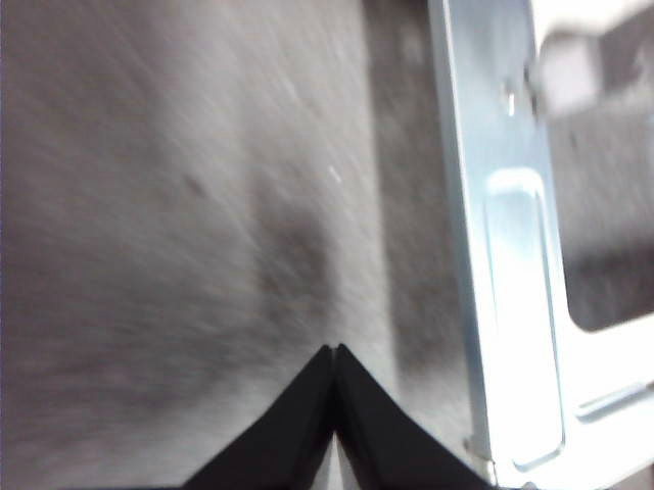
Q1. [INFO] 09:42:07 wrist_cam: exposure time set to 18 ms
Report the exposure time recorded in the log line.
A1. The exposure time recorded is 18 ms.

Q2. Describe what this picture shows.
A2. A blurry close view of a mottled grey-brown surface, with a pale, metallic-looking panel or frame on the right and a dark pointed shape at the bottom.

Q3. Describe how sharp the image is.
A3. Blurry and out of focus overall.

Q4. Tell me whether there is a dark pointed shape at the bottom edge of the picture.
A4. Yes, a dark pointed shape rises from the bottom edge.

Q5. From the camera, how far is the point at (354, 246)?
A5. 0.140 m.

